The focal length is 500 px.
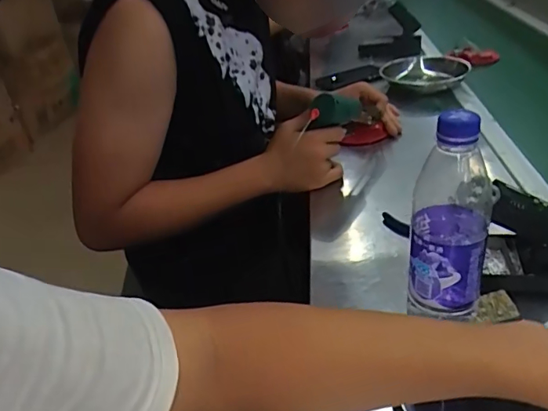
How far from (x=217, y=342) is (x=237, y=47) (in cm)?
57.5

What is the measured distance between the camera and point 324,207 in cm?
75.1

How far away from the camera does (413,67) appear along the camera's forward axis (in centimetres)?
115.7

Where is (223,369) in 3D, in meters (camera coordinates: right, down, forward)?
(-0.034, 0.112, 0.342)

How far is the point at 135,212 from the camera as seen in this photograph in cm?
74.1

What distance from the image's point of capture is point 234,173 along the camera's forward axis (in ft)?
2.48

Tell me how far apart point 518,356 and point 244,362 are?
0.17 metres

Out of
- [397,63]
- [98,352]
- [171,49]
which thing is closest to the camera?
[98,352]

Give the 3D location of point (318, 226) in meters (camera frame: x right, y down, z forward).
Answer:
(0.067, 0.031, 0.757)

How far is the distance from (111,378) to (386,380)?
18.0 cm

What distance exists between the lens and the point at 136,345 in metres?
0.28

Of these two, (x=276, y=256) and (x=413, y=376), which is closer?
(x=413, y=376)

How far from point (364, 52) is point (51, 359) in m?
1.40

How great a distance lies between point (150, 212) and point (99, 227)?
0.250ft

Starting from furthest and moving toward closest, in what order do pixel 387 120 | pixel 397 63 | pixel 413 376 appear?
pixel 397 63 > pixel 387 120 > pixel 413 376

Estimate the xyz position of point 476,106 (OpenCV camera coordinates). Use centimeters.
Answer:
(44.0, -21.6, 109.4)

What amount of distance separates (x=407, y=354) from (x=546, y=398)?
8.3 centimetres

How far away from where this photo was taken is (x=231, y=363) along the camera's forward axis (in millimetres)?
342

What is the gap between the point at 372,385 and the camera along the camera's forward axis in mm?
340

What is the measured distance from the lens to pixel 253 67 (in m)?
0.82

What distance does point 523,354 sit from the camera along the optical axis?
304 millimetres

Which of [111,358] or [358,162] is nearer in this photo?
[111,358]

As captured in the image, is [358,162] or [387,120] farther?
[387,120]
